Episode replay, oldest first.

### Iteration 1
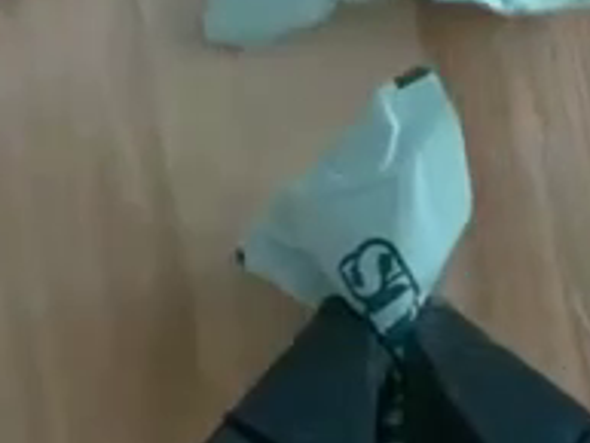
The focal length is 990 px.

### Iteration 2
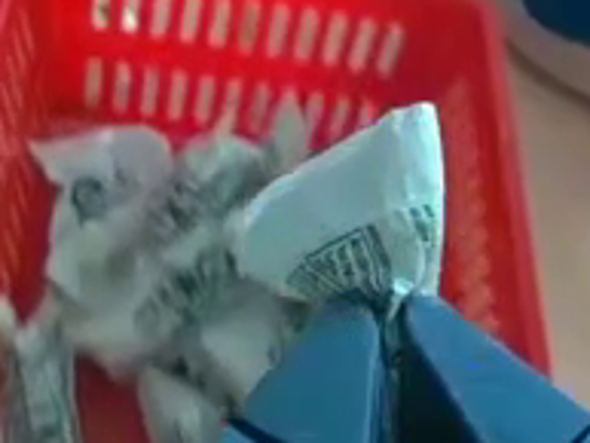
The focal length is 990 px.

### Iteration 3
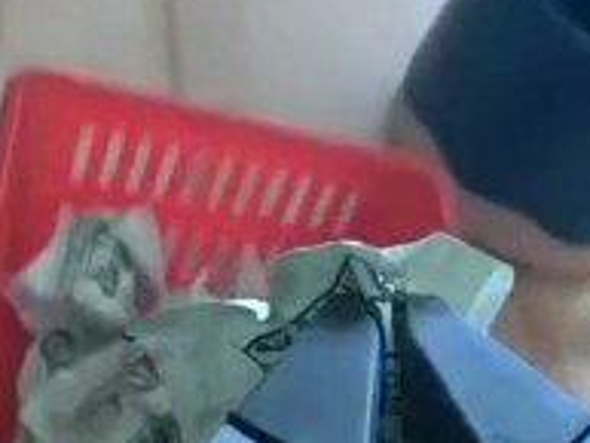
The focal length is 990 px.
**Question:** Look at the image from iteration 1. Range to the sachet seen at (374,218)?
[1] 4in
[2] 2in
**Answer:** 1


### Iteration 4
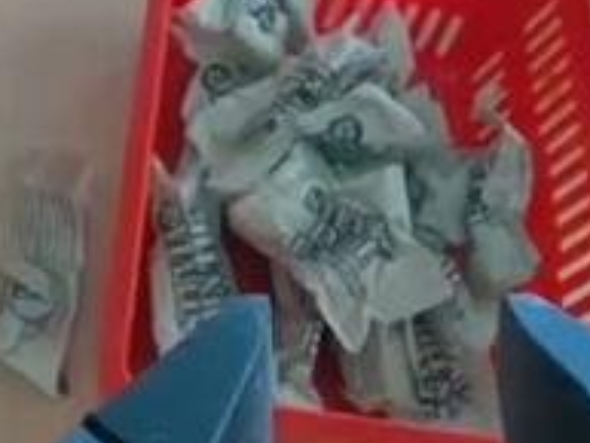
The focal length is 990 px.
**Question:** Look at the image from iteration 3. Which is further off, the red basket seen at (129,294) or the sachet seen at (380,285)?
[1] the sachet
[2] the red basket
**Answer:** 2

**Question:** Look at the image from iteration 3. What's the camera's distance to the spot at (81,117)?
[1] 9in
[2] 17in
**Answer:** 1

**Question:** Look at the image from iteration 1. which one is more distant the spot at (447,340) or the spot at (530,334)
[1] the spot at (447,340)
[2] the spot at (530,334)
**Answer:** 2

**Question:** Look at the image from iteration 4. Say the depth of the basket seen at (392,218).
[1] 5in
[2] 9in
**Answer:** 2

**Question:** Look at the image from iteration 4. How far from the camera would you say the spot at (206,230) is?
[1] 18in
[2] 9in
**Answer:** 2

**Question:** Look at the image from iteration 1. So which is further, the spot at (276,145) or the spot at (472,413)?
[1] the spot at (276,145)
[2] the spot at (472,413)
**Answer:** 1

